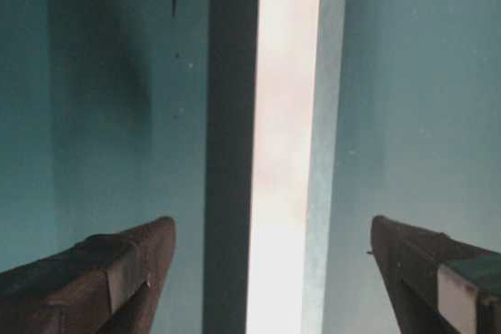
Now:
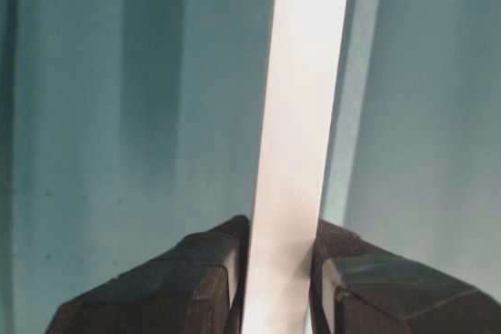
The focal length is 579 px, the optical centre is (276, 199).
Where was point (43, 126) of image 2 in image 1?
out of view
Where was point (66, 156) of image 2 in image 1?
out of view
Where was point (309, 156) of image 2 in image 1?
moved
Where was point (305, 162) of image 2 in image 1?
moved
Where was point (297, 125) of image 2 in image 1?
moved
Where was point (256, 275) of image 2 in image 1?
moved
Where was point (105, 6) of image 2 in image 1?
out of view
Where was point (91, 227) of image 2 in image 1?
out of view
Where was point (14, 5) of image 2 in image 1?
out of view
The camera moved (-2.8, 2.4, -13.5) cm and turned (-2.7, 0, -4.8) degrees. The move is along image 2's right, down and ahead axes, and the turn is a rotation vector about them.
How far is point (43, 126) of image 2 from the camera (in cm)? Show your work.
In image 1: out of view, so can't triangulate
Depth by eye ≈ 31.9 cm
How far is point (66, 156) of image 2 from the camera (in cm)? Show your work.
In image 1: out of view, so can't triangulate
Depth by eye ≈ 32.3 cm
